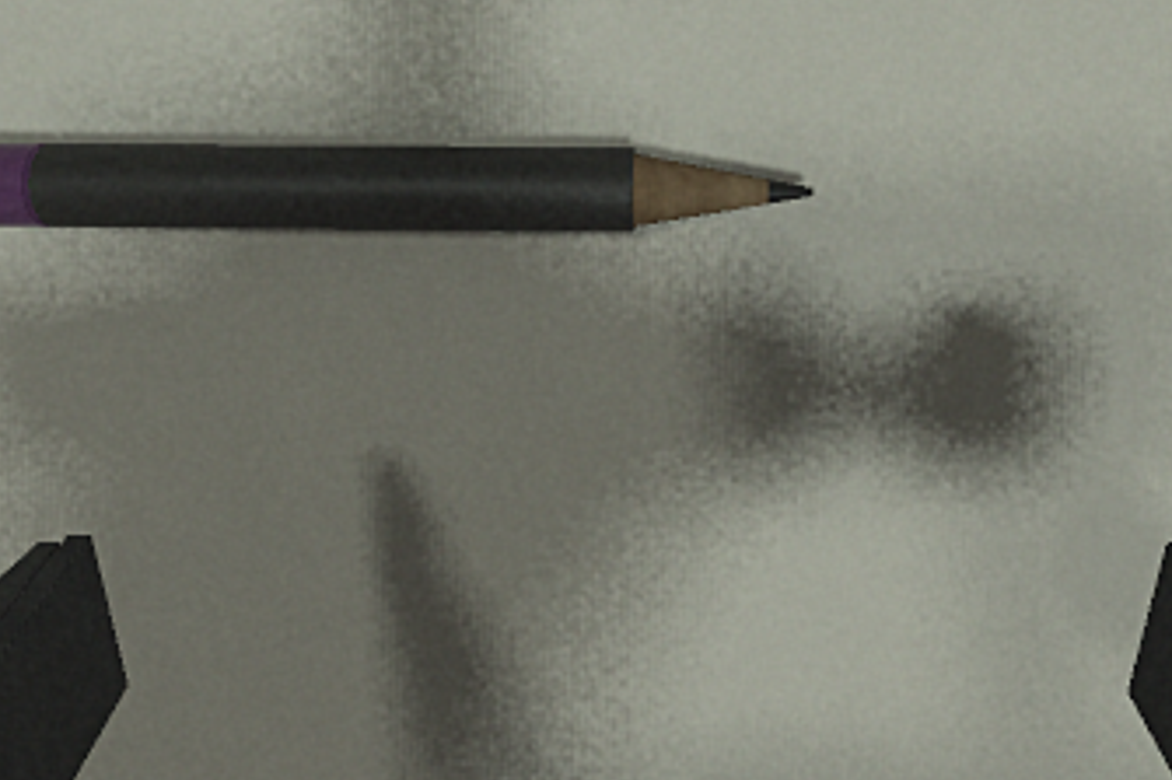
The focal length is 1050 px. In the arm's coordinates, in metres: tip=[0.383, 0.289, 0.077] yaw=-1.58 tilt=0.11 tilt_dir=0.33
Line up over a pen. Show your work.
Pen: pixel (341, 187)
Where the gripper would land: (645, 378)
Offset right in the image ≈ -0.037 m
Offset up in the image ≈ 0.030 m
Image right, in the arm's axes = (cos(yaw), sin(yaw)) = (cos(-1.58), sin(-1.58)) = (-0.009, -1.000)
Image up, in the arm's axes = (-sin(yaw), cos(yaw)) = (1.000, -0.009)
Move = offset right · image right + offset up · image up = -0.037 · (-0.009, -1.000) + 0.030 · (1.000, -0.009) = (0.030, 0.037) m
Target = tip + move = (0.383, 0.289) + (0.030, 0.037) = (0.413, 0.326) m
Distance to move = √(0.030² + 0.037²) = 0.048 m
Lined up before moving (within 0.02 m)? 0.048 ≥ 0.02, so no
